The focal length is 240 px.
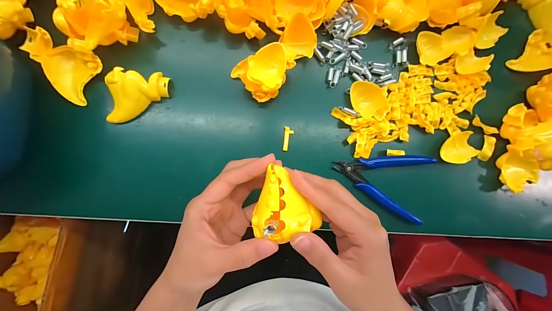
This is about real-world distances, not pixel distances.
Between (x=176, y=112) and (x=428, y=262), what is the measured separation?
0.612 meters

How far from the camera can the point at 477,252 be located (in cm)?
98.5

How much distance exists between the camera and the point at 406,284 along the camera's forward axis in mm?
525

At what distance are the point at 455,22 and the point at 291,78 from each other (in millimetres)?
215

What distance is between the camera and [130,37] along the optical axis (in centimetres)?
26.2

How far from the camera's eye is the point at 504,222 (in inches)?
15.18

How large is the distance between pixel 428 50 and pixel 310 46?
0.519ft

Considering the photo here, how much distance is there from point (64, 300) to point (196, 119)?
0.285m

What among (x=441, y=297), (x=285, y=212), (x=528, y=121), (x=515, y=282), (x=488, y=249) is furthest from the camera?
(x=515, y=282)

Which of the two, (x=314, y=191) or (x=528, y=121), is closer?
(x=314, y=191)

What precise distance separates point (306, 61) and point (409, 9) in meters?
0.139

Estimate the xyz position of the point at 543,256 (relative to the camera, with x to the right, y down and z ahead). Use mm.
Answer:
(843, 317, 742)

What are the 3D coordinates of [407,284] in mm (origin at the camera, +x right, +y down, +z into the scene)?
(293, 286, 525)

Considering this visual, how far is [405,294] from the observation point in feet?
1.673

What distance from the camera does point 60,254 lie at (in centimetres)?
28.4

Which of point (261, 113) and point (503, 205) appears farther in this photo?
point (503, 205)

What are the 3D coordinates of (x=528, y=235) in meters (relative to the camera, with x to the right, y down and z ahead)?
(0.387, 0.122, 0.360)

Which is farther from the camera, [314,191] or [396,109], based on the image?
[396,109]

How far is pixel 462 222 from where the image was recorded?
17.48 inches

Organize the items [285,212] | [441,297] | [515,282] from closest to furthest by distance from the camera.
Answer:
1. [285,212]
2. [441,297]
3. [515,282]

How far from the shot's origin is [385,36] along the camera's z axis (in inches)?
12.17

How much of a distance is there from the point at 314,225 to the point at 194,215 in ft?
0.326

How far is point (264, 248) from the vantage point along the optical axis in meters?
0.176
